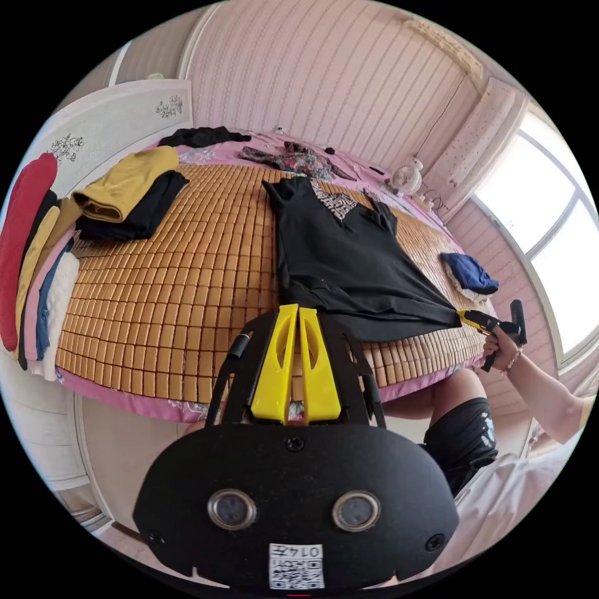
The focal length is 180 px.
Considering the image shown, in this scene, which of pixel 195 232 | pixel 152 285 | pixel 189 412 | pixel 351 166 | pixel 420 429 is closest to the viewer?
pixel 189 412

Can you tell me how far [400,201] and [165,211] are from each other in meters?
1.421

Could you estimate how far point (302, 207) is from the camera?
52.4 cm

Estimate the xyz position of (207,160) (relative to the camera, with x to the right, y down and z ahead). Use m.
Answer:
(-0.490, -0.756, 0.643)

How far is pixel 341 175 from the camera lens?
914 millimetres

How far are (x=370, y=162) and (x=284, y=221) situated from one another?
6.668 feet

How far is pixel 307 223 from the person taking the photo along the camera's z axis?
481 millimetres

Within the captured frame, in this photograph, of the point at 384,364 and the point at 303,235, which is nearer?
the point at 384,364

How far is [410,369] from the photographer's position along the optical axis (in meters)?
0.368

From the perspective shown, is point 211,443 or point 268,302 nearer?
point 211,443

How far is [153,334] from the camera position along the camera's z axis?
25.2 centimetres

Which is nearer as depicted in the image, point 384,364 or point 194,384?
point 194,384

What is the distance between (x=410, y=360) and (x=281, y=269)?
383mm

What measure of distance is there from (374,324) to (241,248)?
0.355m

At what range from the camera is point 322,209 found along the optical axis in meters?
0.549

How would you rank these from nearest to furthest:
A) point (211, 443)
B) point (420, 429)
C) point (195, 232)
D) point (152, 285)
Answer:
point (211, 443) < point (152, 285) < point (195, 232) < point (420, 429)

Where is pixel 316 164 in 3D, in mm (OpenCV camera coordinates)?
(76, -755, 760)

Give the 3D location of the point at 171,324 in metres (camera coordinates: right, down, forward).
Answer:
(-0.242, 0.034, 0.273)

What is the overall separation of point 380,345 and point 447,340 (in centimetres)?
33.0

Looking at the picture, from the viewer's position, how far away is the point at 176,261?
0.331 meters

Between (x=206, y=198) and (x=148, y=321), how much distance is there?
442mm

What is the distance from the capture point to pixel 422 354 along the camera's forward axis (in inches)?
15.85

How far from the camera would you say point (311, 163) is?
0.745m
